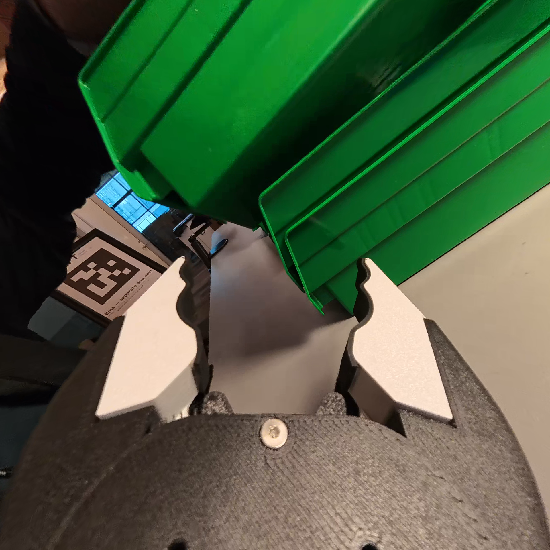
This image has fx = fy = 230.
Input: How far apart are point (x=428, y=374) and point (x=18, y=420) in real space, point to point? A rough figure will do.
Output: ~35 centimeters.
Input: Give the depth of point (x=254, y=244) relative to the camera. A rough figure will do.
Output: ~49 centimeters.
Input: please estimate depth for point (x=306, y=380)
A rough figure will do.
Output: ~18 centimeters.
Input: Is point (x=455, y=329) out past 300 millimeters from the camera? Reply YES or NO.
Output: NO.
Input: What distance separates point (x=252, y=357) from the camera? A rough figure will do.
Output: ~24 centimeters.
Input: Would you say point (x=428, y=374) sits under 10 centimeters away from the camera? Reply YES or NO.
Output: YES.
